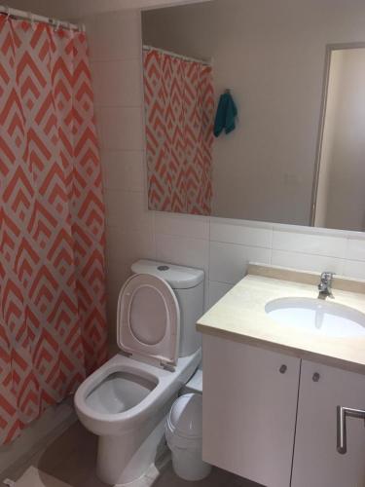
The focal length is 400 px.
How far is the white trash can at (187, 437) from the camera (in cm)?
177.7
